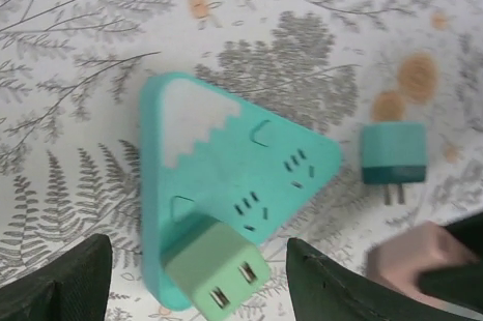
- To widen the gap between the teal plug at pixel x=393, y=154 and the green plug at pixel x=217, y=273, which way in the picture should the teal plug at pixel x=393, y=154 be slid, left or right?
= right
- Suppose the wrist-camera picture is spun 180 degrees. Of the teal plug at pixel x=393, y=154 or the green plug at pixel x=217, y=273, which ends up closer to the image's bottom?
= the teal plug
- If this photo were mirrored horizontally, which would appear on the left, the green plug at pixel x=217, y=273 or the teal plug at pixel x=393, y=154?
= the teal plug
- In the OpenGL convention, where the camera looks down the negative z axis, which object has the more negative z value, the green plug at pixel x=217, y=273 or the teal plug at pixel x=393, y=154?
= the teal plug
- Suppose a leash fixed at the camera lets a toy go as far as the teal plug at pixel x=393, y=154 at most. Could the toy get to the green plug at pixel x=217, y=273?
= yes
